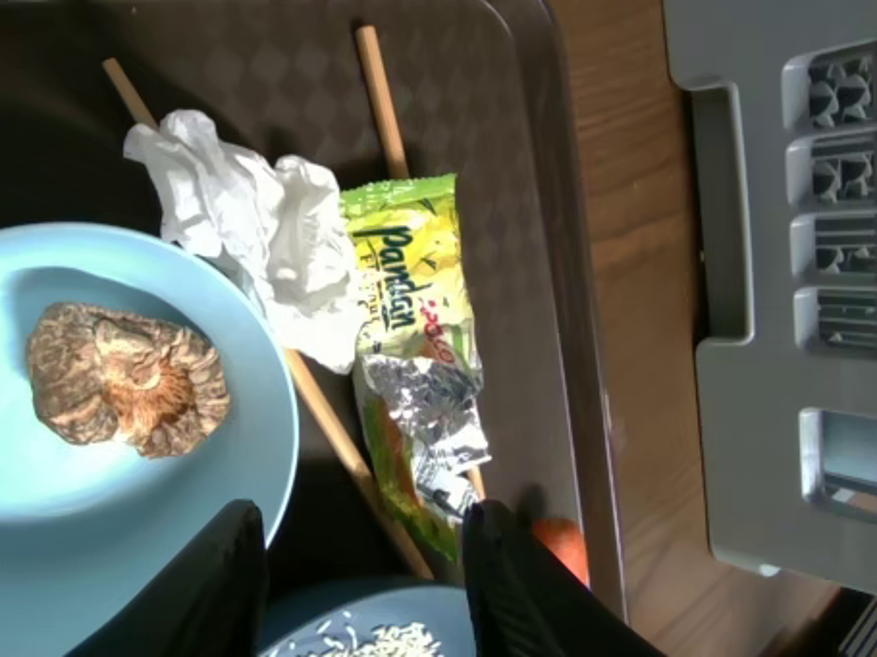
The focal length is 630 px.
Input: If a hand at the photo's centre reaches for the white tissue, does it go right or left?
Output: left
Input: Which side should I shove the white tissue from, left or right, so it slides out of the frame across the closer side edge?
Output: right
